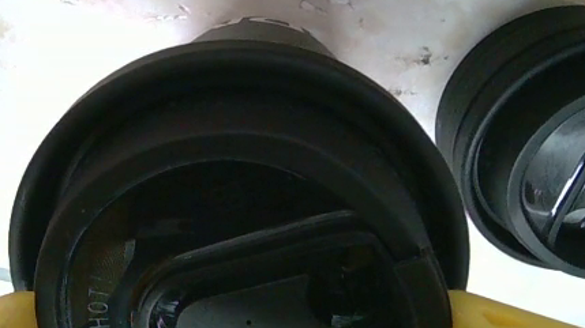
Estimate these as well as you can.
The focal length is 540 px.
Which side edge of the image does the takeout coffee manage to be nearer to than the loose lid, left or right? Answer: Left.
Which way do you tap the takeout coffee, right or left in this view, to open the gap between it and the loose lid? Answer: Left.
Turn the image a quarter turn counterclockwise. Which of the loose lid or the takeout coffee would then be further left? Answer: The loose lid.
